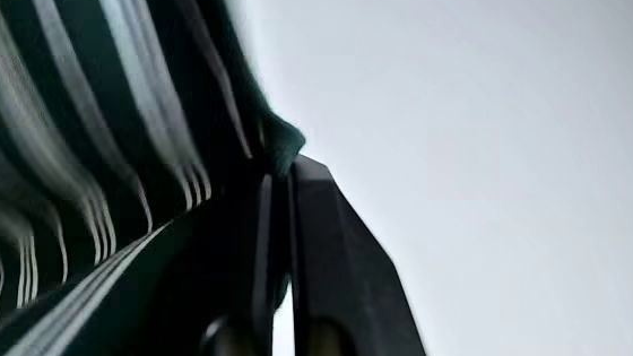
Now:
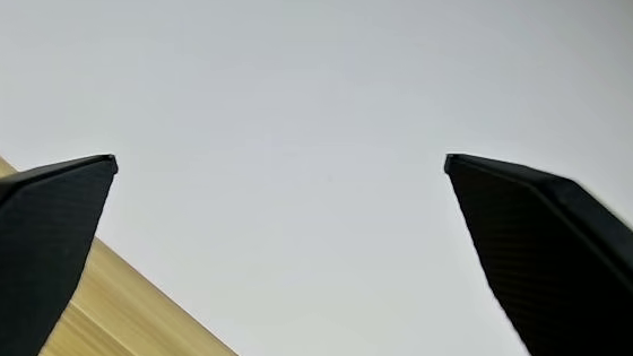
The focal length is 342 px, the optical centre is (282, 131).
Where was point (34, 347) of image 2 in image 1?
on the gripper
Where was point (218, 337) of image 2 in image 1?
out of view
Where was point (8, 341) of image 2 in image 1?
on the gripper
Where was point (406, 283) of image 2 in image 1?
out of view
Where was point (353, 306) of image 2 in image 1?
out of view
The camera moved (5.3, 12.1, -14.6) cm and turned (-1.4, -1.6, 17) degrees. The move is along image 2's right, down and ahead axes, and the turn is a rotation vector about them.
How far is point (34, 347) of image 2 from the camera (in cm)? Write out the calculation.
In image 1: it moves with the camera, so can't triangulate
Depth by eye ≈ 7.0 cm
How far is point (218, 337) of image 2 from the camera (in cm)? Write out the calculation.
In image 1: out of view, so can't triangulate
Depth by eye ≈ 66.4 cm
